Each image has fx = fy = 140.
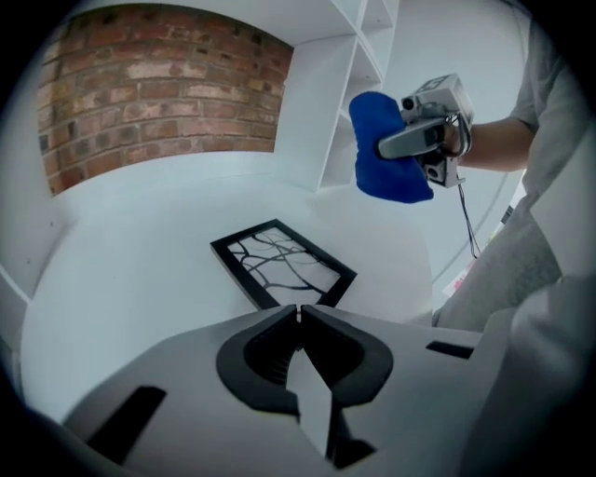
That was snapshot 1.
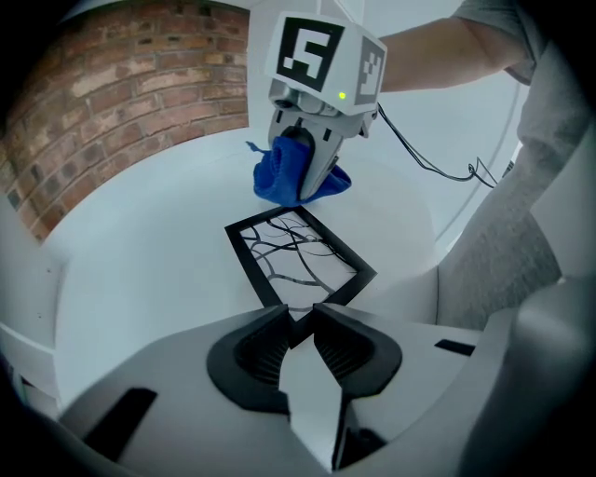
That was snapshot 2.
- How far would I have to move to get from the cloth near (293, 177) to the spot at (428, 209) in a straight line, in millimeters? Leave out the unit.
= 325
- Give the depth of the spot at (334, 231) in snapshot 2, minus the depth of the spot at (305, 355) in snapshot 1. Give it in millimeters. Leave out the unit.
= 77
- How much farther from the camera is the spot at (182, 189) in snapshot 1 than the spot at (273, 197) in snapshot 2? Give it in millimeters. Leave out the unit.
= 143
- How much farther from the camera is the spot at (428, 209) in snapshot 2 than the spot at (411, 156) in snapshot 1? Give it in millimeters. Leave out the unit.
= 154
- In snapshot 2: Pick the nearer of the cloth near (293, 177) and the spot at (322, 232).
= cloth near (293, 177)
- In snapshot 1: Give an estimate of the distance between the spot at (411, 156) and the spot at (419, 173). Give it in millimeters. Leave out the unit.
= 19
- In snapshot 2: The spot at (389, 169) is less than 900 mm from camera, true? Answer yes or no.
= yes
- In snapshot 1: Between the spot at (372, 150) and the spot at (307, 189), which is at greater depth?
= spot at (307, 189)
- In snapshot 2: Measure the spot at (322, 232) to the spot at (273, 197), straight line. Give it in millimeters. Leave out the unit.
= 79
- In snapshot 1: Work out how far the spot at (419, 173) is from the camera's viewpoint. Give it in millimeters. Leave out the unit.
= 105
